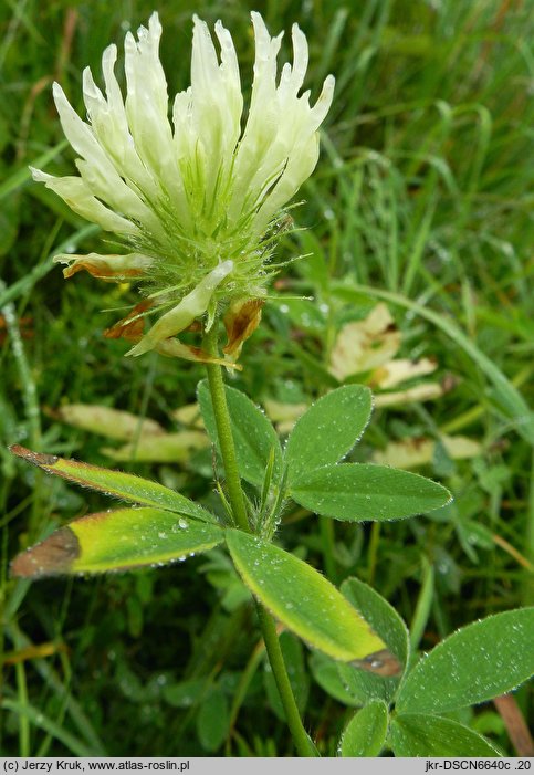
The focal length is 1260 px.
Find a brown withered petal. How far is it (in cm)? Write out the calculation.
Position in the image: (106, 265)
Edge pixels: (54, 261), (149, 266)
Size in the image = √((149 − 54)² + (266 − 261)²) = 95 px
Physical size ≈ 1.2 cm
Distance = focal length × physical size / size in the image = 1260 × 1.2 / 95 = 15.9 cm
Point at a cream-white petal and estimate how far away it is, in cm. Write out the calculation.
Position in the image: (184, 310)
Edge pixels: (134, 355), (232, 264)
Size in the image = √((232 − 134)² + (355 − 264)²) = 134 px
Physical size ≈ 1.6 cm
Distance = focal length × physical size / size in the image = 1260 × 1.6 / 134 = 15.0 cm
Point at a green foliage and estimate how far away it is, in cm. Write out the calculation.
Position in the image: (301, 598)
Edge pixels: (227, 535), (367, 653)
Size in the image = √((367 − 227)² + (653 − 535)²) = 183 px
Physical size ≈ 2.0 cm
Distance = focal length × physical size / size in the image = 1260 × 2.0 / 183 = 13.8 cm
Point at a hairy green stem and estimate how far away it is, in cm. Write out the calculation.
Position in the image: (243, 525)
Edge pixels: (207, 336), (300, 754)
Size in the image = √((300 − 207)² + (754 − 336)²) = 428 px
Physical size ≈ 5.4 cm
Distance = focal length × physical size / size in the image = 1260 × 5.4 / 428 = 15.9 cm
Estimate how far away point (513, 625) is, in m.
0.174
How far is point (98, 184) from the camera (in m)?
0.157
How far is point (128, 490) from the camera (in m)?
0.152
